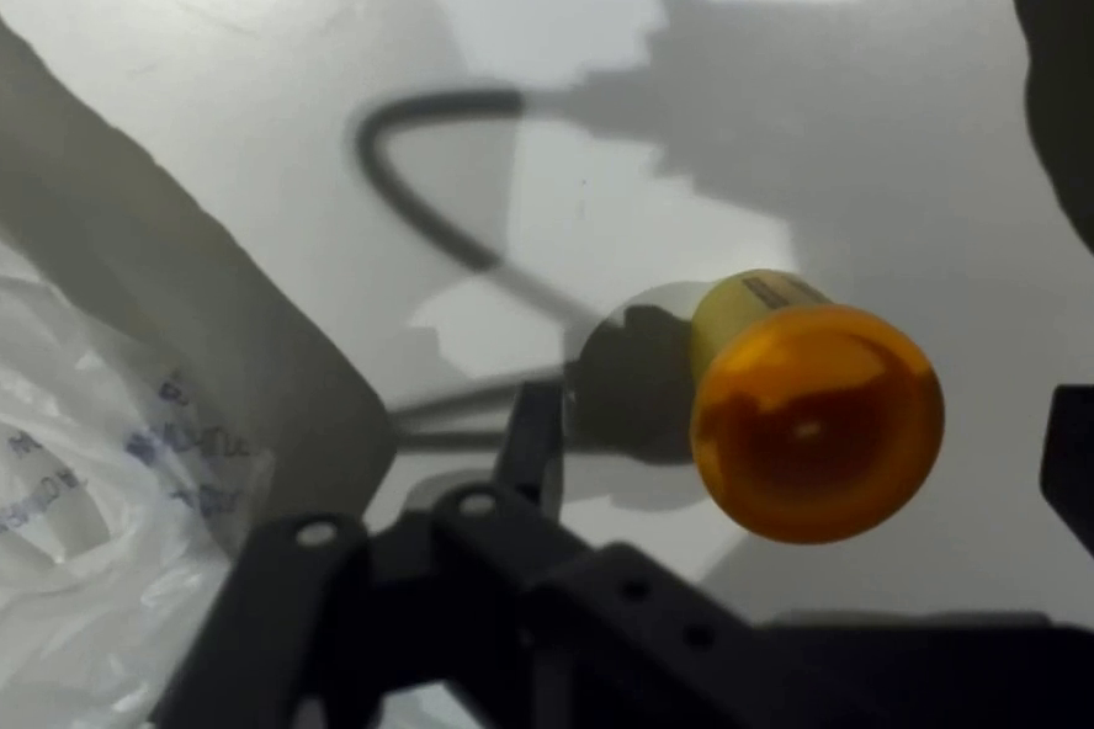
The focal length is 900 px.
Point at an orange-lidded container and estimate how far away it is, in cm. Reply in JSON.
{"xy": [816, 425], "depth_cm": 17.8}
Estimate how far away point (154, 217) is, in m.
0.208
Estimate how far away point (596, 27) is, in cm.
20.4
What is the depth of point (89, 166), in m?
0.203
